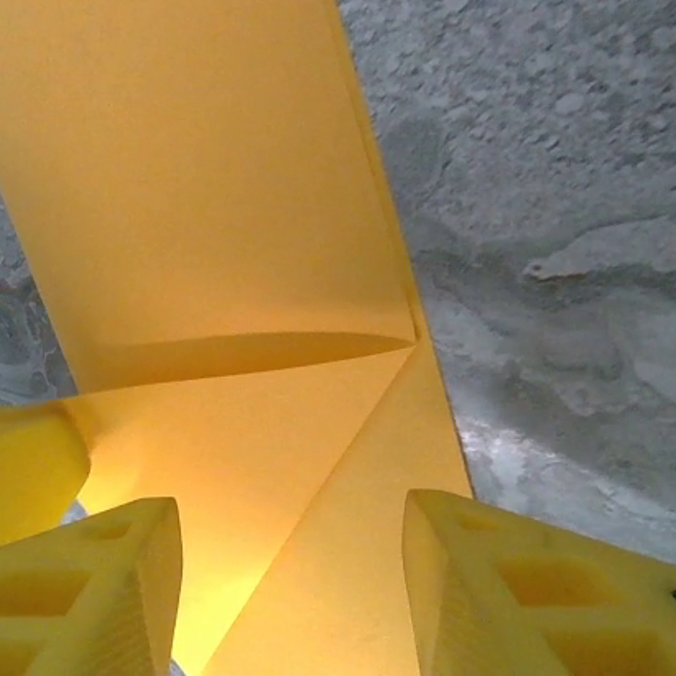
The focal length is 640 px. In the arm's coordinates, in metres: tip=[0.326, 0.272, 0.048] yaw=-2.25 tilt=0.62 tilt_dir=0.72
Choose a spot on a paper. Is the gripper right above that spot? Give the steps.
Paper: at (290, 364)
Going straight down, the gripper lands at: (386, 431)
Error right in the image ≈ -0.019 m
Error up in the image ≈ 0.009 m
Image right, in the arm's axes = (cos(yaw), sin(yaw)) = (cos(-2.25), sin(-2.25)) = (-0.628, -0.778)
Image up, in the arm's axes = (-sin(yaw), cos(yaw)) = (0.778, -0.628)
Move = error right × image right + error up × image up = -0.019 × (-0.628, -0.778) + 0.009 × (0.778, -0.628) = (0.019, 0.009) m
New position = tip + move = (0.326, 0.272) + (0.019, 0.009) = (0.345, 0.281) m
Distance to move = √(0.019² + 0.009²) = 0.021 m
Lined up (within 0.02 m)? 0.021 ≥ 0.02, so no
